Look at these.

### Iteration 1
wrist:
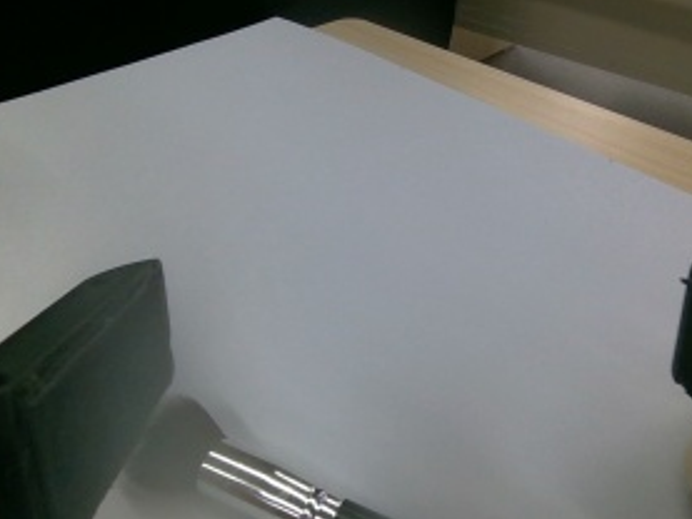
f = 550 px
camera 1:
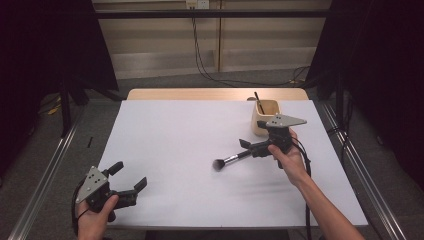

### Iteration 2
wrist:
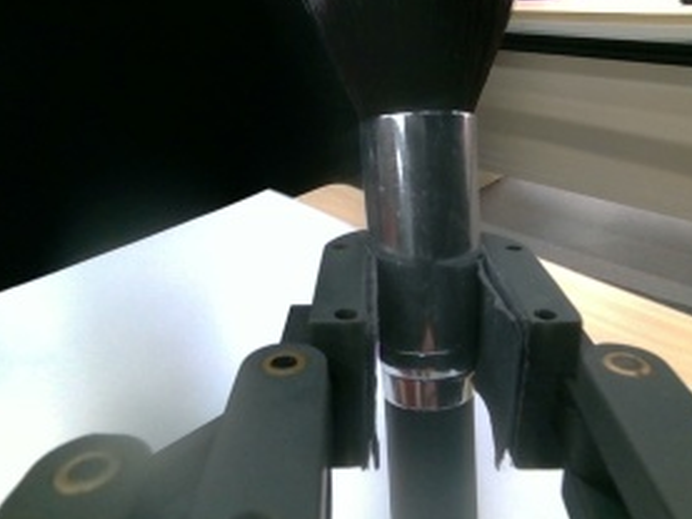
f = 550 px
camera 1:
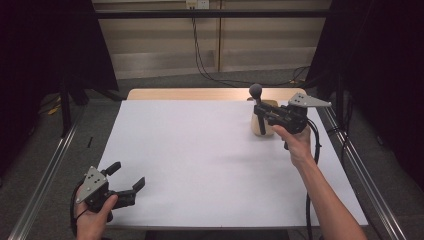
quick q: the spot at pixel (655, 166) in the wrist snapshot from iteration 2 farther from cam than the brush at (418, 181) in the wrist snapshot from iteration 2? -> Yes.
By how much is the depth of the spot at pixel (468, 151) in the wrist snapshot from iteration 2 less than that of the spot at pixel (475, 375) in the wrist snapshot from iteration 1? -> 6.3 in.
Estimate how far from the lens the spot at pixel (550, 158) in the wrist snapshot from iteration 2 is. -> 60.3 in.
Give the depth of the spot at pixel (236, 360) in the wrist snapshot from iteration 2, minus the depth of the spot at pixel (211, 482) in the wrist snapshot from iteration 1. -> 8.0 in.
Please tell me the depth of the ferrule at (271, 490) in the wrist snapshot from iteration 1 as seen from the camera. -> 7.3 in.
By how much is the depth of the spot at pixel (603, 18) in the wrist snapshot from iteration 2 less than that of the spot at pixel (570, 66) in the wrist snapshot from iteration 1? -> 13.9 in.
